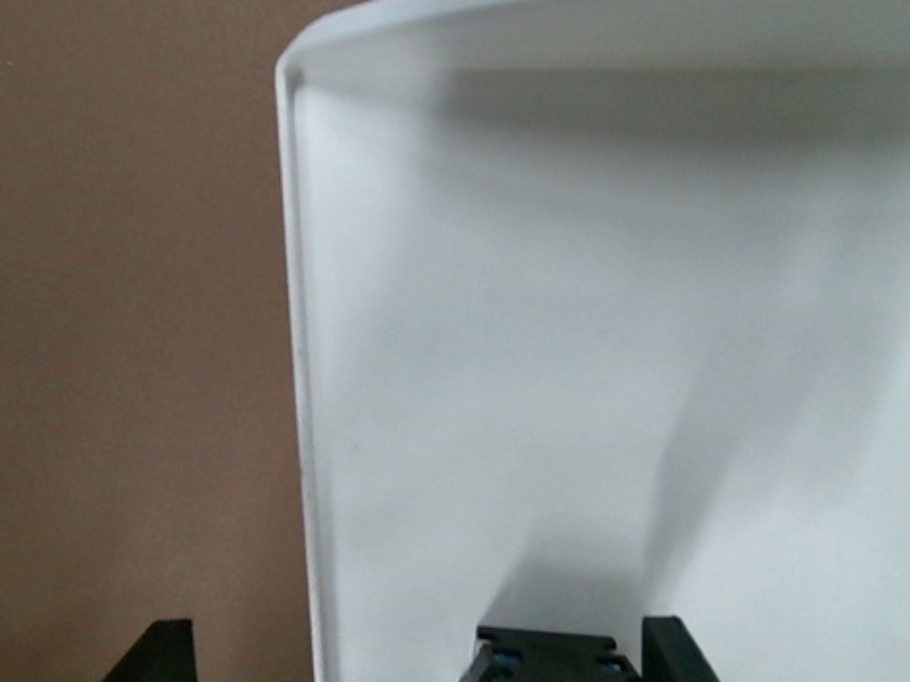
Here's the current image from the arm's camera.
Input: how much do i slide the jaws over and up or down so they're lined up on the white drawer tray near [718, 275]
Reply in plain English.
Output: 3 inches to the right and 3 inches up in the end effector's frame.
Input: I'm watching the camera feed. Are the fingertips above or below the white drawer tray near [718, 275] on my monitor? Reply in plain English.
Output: In the photo, the fingertips are below the white drawer tray near [718, 275].
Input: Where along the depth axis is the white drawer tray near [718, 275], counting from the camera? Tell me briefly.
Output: Depth: 7 inches.
